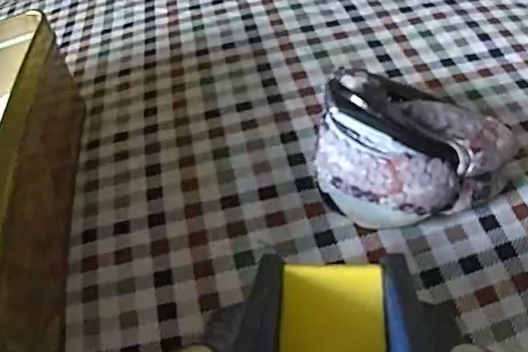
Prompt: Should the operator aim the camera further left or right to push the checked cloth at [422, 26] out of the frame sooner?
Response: left

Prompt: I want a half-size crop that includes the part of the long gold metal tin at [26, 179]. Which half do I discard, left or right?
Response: right

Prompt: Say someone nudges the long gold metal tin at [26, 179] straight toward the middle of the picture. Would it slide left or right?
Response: right

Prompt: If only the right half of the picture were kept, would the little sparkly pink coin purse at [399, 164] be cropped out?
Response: no

